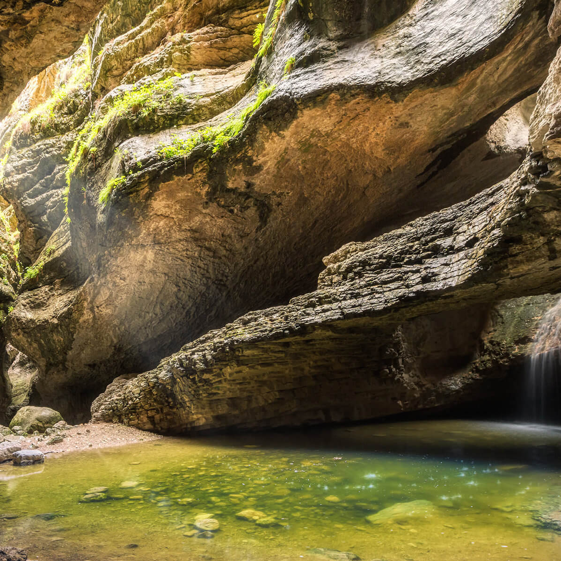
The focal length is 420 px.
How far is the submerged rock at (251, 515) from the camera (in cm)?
309.8
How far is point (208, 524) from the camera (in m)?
2.924
